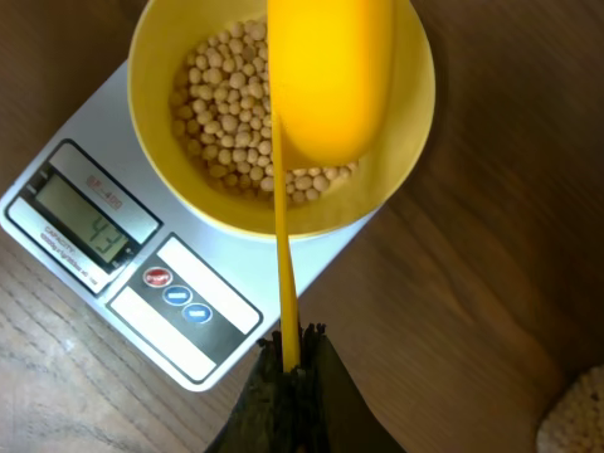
In the comparison between the point at column 193, row 295 and the point at column 550, row 157, the closer to the camera is the point at column 193, row 295.
In the real scene, the point at column 263, row 205 and the point at column 62, row 295 are separated by 14 centimetres, point to point.
In camera coordinates, the point at column 62, row 295 has a depth of 23 centimetres.
